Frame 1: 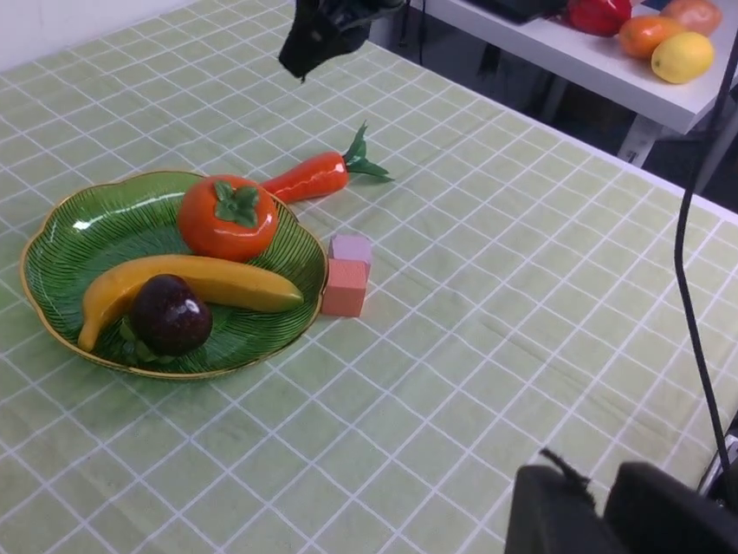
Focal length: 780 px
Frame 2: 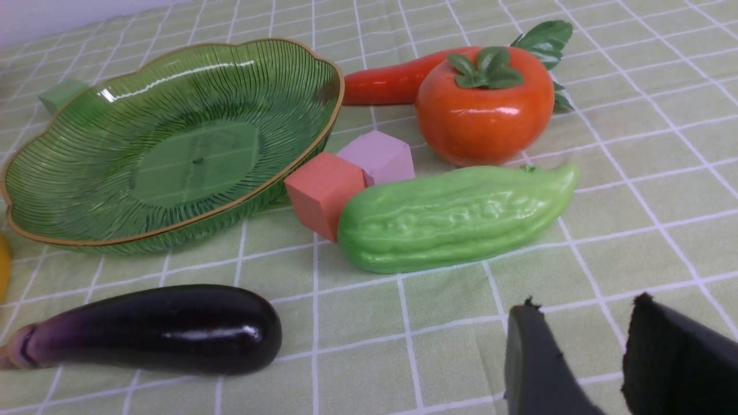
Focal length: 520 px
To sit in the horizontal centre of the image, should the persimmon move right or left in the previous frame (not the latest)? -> right
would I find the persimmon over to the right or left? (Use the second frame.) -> right
